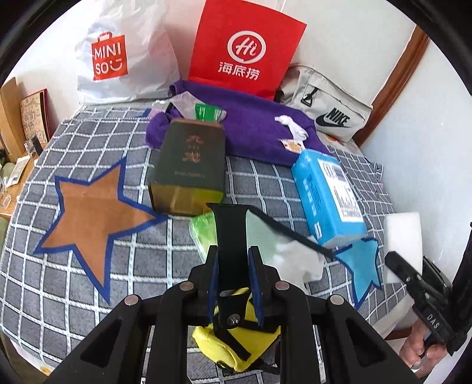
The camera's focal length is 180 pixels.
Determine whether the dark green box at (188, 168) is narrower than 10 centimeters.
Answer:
Yes.
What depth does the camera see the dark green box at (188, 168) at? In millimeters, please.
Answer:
181
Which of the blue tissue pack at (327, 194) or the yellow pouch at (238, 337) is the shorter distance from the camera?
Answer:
yellow pouch
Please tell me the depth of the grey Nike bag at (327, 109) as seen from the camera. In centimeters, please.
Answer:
41.1
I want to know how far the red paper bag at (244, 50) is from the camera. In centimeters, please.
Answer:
29.2
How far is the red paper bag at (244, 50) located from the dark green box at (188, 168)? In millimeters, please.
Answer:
332
